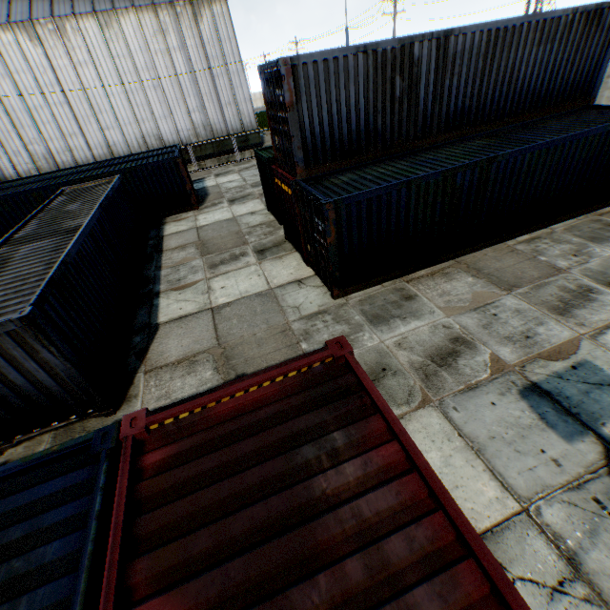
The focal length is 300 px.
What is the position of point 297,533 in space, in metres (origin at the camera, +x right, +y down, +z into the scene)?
(-0.05, 1.72, 2.30)

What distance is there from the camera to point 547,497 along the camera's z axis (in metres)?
4.64

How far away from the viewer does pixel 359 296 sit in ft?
30.5

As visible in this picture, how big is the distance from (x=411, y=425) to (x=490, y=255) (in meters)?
6.99

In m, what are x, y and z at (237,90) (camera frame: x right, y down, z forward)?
(-6.01, -19.22, 27.28)

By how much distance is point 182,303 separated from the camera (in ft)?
34.3

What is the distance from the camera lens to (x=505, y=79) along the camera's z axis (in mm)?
10133

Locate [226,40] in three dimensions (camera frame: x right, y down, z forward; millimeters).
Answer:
(-6667, -22425, 25859)

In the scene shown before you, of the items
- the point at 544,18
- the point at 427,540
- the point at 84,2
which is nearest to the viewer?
the point at 427,540

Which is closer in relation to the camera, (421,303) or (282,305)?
(421,303)

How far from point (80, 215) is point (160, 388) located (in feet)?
23.2

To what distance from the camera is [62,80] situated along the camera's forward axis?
2372 centimetres

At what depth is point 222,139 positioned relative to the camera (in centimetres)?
2825

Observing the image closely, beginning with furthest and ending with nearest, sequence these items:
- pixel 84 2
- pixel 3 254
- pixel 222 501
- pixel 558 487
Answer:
1. pixel 84 2
2. pixel 3 254
3. pixel 558 487
4. pixel 222 501

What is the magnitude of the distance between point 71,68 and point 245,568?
34.4 m

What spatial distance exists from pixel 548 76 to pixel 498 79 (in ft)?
7.31

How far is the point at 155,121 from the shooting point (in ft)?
86.2

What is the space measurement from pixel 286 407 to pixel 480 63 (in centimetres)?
1218

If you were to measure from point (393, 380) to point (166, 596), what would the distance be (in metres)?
5.45

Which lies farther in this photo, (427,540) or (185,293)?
(185,293)

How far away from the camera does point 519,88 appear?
1049 cm

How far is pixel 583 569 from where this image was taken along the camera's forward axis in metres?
3.98

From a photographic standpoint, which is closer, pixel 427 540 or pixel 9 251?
pixel 427 540
